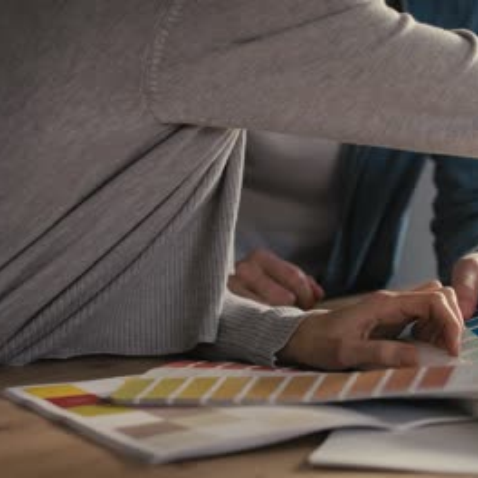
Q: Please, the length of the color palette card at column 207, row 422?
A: 1.1 feet
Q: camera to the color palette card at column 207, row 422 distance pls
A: 4.5 feet
